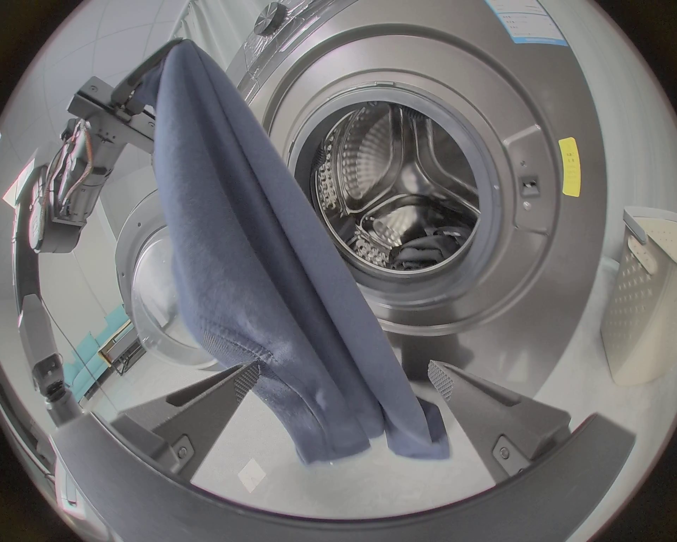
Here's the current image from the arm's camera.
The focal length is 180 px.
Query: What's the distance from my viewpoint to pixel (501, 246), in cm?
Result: Close to 17.0 cm.
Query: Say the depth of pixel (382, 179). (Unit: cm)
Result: Estimated at 48.3 cm.
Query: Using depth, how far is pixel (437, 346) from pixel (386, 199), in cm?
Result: ~41.1 cm
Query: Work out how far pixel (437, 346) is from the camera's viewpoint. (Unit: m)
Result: Approximately 0.309 m.
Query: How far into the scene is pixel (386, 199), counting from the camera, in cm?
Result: Roughly 51.4 cm.
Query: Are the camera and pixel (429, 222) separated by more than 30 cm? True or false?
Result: True
